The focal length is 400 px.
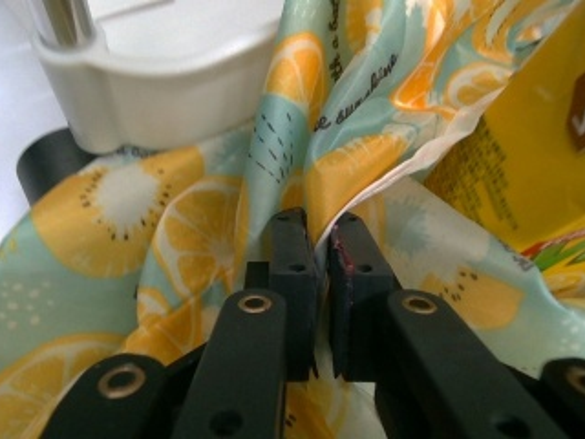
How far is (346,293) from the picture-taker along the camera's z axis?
0.078m

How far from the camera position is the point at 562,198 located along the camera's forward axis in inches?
3.67

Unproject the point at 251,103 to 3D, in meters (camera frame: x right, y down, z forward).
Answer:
(-0.013, -0.036, 0.124)

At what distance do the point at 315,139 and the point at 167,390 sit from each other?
6.2 cm

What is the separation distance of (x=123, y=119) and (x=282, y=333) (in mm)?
79

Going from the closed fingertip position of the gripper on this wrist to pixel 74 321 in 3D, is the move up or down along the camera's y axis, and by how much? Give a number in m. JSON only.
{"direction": "down", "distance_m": 0.018}

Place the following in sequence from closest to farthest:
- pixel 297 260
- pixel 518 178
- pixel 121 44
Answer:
pixel 297 260
pixel 518 178
pixel 121 44

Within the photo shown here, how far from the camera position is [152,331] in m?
0.106

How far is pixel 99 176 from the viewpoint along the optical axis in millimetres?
102

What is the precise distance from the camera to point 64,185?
0.326 feet

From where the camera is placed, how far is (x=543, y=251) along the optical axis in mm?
109

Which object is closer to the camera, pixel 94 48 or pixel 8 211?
pixel 94 48

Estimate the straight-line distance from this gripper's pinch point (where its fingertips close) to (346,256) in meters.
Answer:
0.031

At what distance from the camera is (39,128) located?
16.2 centimetres

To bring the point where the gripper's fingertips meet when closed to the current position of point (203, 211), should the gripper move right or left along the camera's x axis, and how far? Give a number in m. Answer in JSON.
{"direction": "left", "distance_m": 0.029}

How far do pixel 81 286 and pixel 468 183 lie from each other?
4.03 inches

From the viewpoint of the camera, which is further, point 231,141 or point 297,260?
point 231,141

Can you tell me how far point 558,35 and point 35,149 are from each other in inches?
5.80

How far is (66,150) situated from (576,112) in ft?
0.449

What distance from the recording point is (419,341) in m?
0.062

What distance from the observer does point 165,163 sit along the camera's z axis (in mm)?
106

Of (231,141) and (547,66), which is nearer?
(547,66)

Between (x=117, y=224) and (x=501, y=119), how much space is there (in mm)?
103

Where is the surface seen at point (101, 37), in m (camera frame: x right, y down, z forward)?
(-0.046, -0.044, 0.094)

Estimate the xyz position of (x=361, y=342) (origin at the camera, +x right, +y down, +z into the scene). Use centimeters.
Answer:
(1.4, 2.5, 8.0)

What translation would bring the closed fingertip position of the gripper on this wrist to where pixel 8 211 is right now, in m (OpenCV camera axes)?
(-0.111, -0.011, 0.029)

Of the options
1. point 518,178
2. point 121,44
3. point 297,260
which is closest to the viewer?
point 297,260
